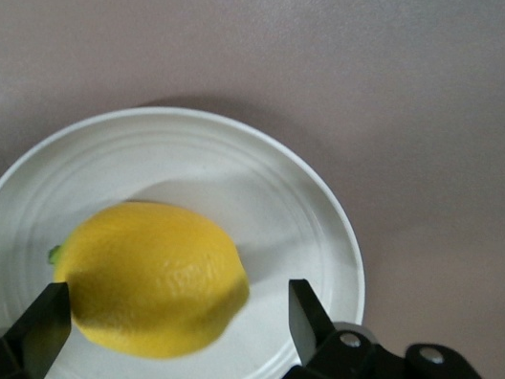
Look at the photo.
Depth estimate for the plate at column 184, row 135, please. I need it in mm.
176
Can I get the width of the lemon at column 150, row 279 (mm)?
70
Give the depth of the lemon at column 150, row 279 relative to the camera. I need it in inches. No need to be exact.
5
